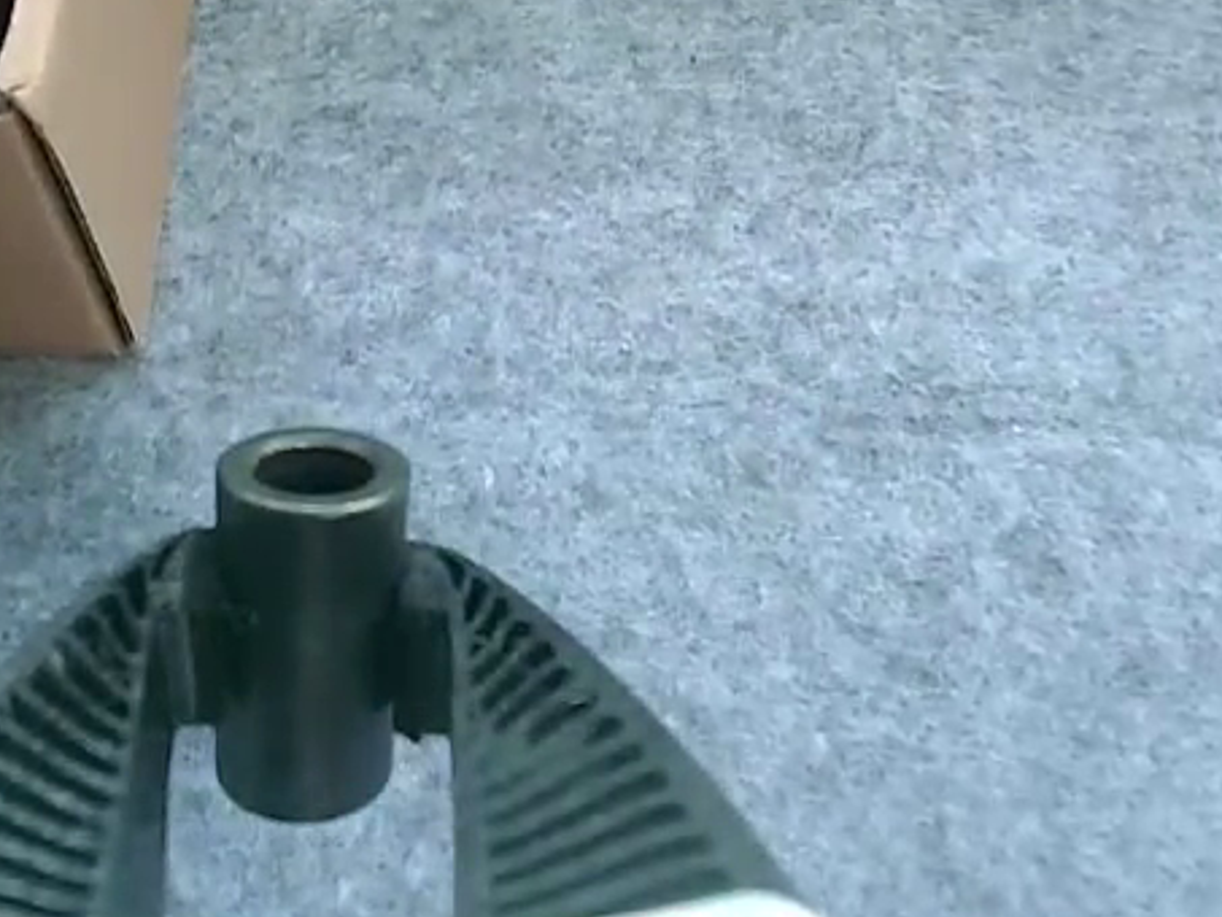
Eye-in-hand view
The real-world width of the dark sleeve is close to 0.8 inches.
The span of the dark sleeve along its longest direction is 1.6 inches.
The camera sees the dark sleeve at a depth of 4.8 inches.
